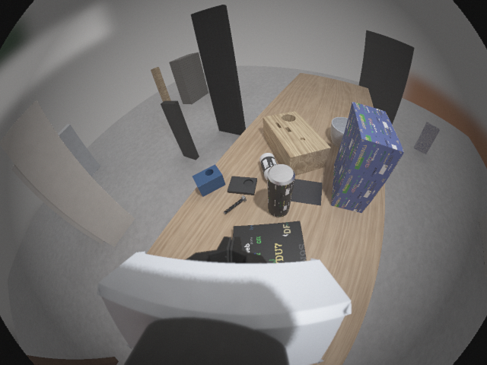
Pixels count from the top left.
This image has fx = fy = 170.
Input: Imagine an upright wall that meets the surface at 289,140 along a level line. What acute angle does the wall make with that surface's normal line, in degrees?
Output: 0 degrees
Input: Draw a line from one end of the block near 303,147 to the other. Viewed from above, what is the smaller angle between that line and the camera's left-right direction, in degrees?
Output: 76 degrees
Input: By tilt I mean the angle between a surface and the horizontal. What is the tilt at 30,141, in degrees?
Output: 90 degrees
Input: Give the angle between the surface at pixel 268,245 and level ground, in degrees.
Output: 0 degrees
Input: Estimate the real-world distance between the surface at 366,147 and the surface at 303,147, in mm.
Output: 202 mm
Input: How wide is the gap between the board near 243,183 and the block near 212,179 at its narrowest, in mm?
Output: 13 mm
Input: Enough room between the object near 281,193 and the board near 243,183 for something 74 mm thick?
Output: no
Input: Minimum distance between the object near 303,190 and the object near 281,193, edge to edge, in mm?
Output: 12 mm
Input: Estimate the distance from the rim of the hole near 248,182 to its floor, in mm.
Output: 6 mm
